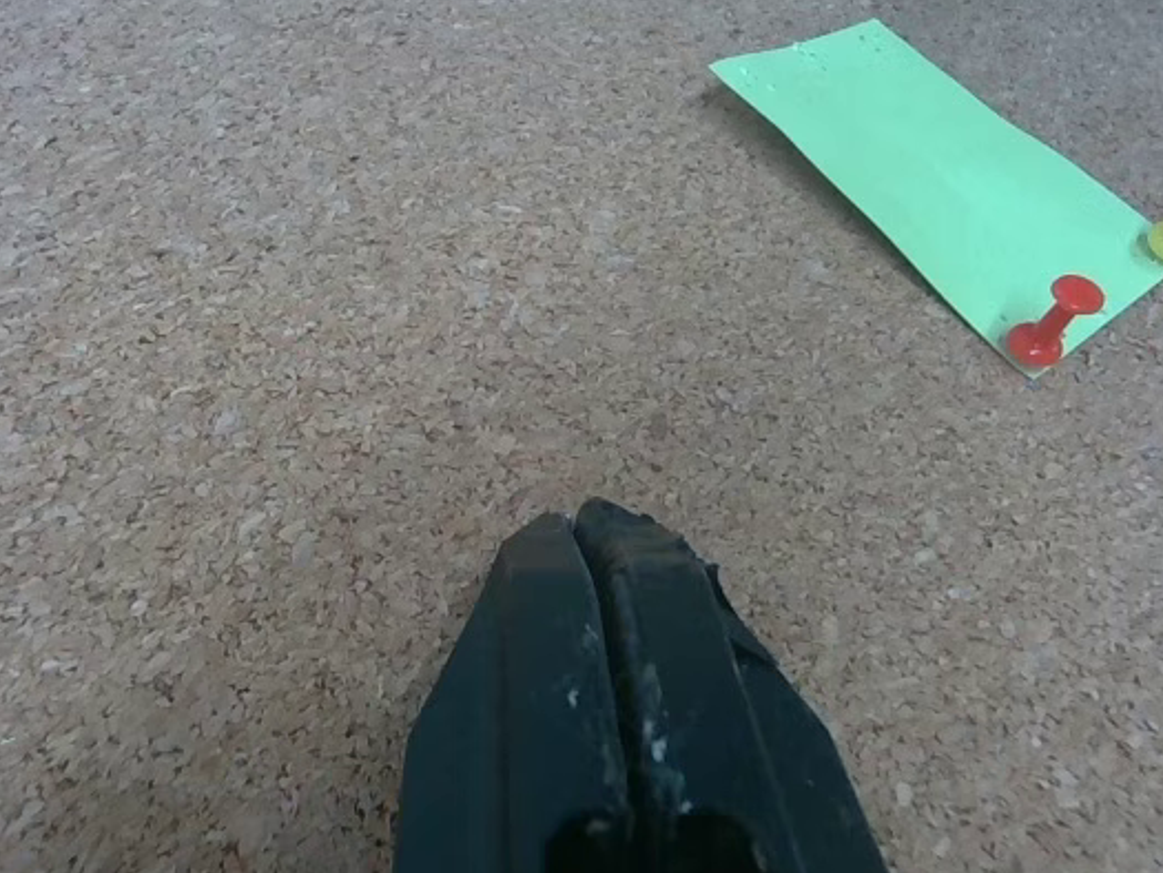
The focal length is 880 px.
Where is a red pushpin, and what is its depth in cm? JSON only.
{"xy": [1033, 340], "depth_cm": 12.9}
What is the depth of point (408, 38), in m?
0.163
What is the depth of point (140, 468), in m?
0.108
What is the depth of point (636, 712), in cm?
6.3
